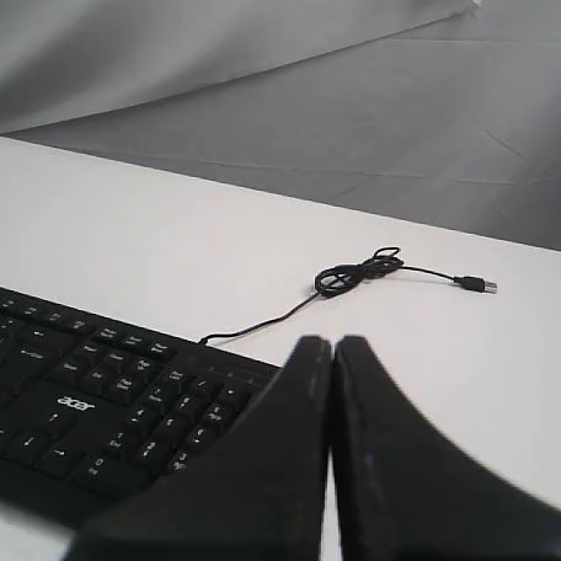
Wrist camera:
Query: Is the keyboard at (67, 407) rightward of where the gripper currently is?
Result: no
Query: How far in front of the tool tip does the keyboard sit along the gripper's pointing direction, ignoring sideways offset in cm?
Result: 18.4
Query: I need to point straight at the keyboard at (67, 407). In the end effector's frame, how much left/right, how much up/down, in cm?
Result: 14.1 to the left; 13.0 down
